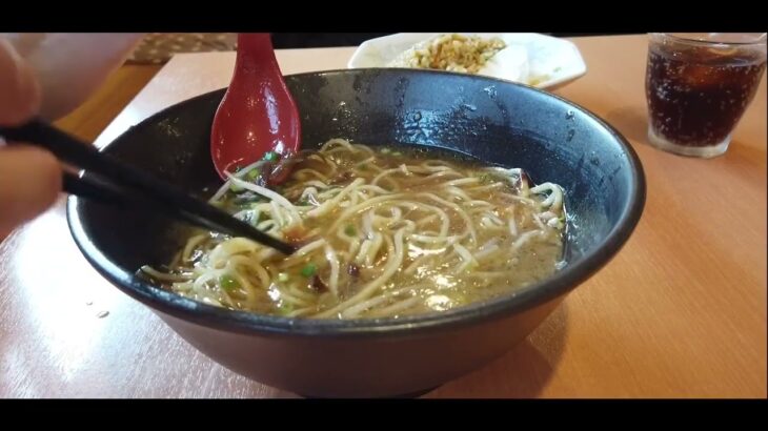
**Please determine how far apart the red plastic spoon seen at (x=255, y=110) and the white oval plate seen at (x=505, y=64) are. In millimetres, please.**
188 millimetres

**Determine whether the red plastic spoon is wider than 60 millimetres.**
nope

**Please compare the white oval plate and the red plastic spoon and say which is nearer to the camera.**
the red plastic spoon

